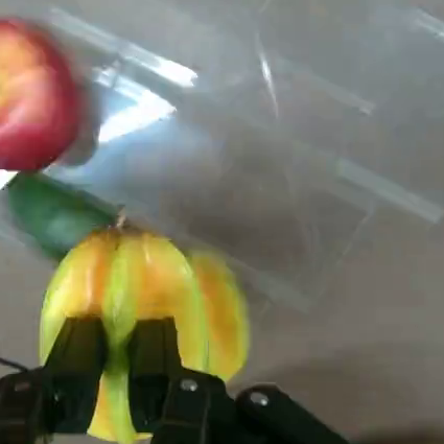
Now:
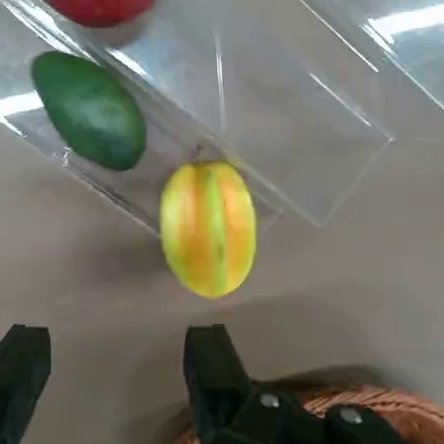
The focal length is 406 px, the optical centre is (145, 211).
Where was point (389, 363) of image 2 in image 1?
out of view
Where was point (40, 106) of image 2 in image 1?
hidden
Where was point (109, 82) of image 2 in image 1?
[66, 199]
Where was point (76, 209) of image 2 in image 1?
hidden
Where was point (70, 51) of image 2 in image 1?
hidden
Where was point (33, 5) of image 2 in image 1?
hidden
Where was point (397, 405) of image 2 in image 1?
out of view
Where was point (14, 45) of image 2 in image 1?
hidden
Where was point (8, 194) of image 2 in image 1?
[16, 295]
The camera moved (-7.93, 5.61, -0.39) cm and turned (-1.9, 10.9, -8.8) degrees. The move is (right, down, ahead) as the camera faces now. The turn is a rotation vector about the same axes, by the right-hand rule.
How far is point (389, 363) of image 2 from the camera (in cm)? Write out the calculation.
Same point in image 1: out of view, so can't triangulate
Depth ~ 42.8 cm
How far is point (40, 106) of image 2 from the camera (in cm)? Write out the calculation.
Same point in image 1: hidden, so can't triangulate
Depth ~ 33.9 cm
